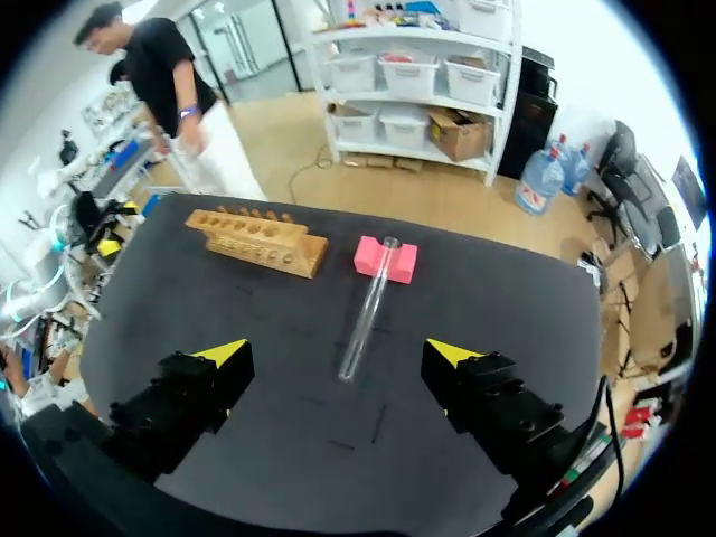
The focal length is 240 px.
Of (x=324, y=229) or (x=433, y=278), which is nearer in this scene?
(x=433, y=278)

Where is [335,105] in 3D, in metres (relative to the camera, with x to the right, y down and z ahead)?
(-0.052, -0.969, 1.254)

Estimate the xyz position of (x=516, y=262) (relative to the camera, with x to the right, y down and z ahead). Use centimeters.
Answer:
(28.0, 0.4, 30.8)

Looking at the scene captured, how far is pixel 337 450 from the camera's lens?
22.2 centimetres

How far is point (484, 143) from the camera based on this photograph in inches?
46.88

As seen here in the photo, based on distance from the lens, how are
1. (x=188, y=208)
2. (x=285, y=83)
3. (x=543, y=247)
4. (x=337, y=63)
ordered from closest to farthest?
(x=188, y=208) → (x=337, y=63) → (x=543, y=247) → (x=285, y=83)

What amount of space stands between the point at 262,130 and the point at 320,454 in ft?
9.503

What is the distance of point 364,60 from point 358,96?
24.5cm

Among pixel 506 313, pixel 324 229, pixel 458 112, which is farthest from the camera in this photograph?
pixel 458 112

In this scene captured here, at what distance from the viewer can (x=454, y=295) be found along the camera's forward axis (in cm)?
30.4

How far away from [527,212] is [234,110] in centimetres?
423.5

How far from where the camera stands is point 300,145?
195.5cm

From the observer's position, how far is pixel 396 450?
0.212 metres

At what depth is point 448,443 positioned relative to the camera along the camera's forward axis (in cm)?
20.3

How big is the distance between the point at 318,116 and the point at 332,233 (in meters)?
2.388

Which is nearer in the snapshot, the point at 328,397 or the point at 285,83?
the point at 328,397

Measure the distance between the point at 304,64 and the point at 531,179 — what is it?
318.4 centimetres

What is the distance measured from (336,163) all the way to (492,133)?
1173mm

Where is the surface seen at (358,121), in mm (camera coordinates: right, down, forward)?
(99, -907, 1352)

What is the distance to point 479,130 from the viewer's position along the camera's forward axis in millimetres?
1093

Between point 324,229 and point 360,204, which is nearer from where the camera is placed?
point 324,229

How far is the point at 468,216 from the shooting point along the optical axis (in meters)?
1.264

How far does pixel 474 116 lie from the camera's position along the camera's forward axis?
1103mm
